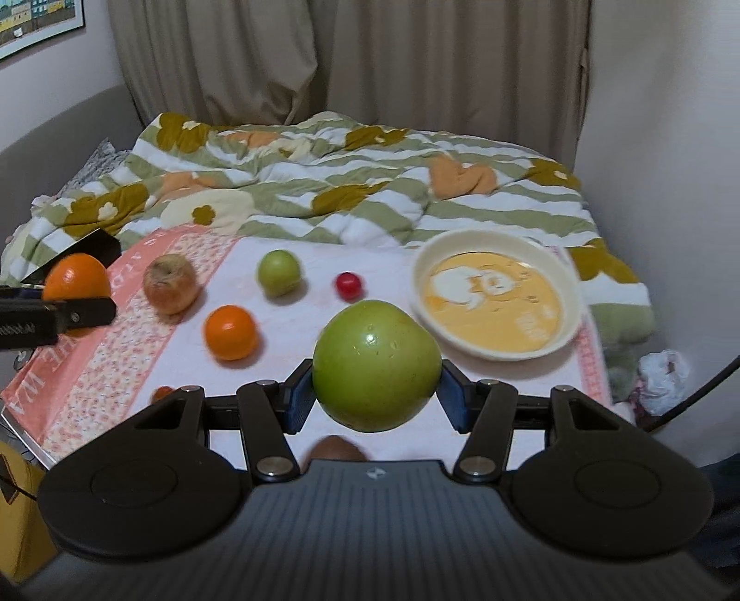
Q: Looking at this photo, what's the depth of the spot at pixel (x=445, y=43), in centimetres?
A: Roughly 110.0 centimetres.
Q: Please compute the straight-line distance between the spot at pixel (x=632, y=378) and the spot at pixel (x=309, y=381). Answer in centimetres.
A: Around 73.9 centimetres.
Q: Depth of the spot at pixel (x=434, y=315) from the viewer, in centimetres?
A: 36.5 centimetres from the camera.
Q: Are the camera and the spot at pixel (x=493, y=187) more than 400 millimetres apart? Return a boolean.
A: True
